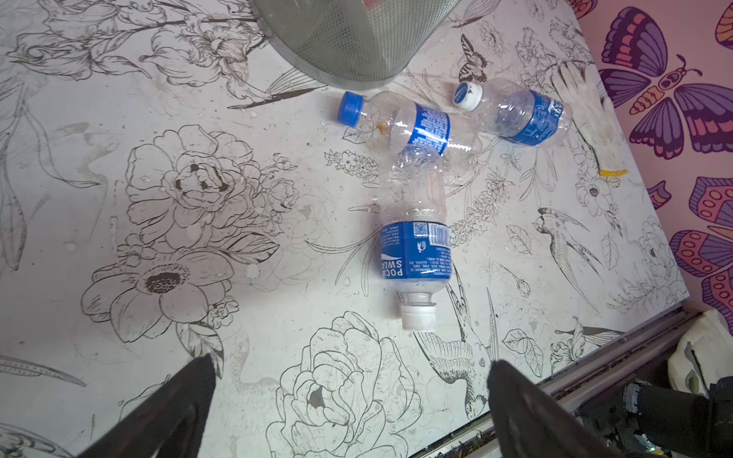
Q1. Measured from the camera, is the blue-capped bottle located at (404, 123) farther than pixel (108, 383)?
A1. yes

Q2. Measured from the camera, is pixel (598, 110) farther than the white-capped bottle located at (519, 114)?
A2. yes

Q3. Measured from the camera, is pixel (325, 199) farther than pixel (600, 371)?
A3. no

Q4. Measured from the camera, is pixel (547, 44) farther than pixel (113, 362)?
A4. yes

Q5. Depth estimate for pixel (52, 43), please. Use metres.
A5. 0.216 m, roughly.

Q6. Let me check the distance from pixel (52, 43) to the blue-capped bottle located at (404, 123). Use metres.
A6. approx 0.309 m

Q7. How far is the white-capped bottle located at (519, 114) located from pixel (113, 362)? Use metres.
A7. Straight line: 0.475 m.

